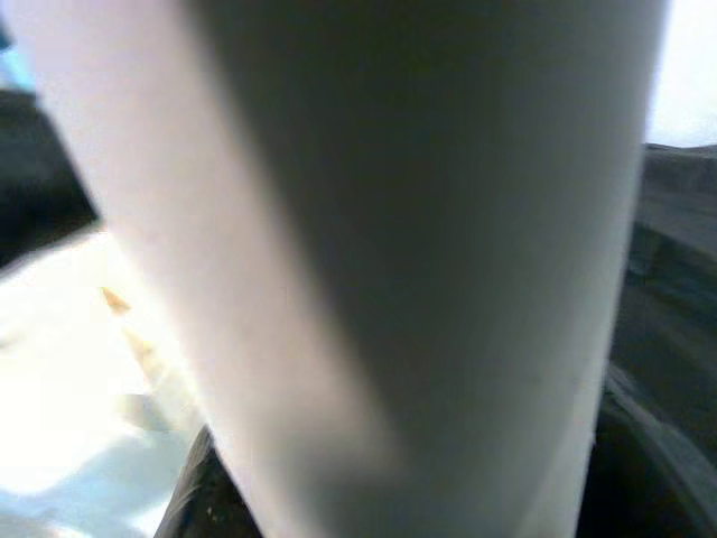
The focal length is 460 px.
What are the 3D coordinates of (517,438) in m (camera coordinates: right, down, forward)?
(0.022, 0.025, 0.064)

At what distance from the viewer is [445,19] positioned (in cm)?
4.6

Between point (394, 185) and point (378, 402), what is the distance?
0.092 feet

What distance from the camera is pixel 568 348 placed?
0.211ft

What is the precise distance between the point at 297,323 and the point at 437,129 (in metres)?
0.028

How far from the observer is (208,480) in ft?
0.210

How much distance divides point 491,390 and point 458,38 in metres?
0.043

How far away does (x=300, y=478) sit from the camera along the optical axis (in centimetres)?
6.4

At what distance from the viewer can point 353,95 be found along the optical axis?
0.047 metres

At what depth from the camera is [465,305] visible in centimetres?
5.6

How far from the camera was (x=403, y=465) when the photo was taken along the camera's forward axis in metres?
0.063

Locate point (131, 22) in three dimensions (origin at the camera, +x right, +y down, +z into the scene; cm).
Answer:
(-2.3, -2.4, 4.6)

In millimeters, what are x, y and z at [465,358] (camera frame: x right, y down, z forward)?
(13, 12, 58)

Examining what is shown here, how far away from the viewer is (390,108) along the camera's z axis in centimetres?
4.7

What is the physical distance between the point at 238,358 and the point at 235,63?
37 millimetres

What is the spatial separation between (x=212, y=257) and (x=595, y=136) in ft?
0.195

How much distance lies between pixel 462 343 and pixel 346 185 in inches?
0.97

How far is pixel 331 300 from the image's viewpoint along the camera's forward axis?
54mm
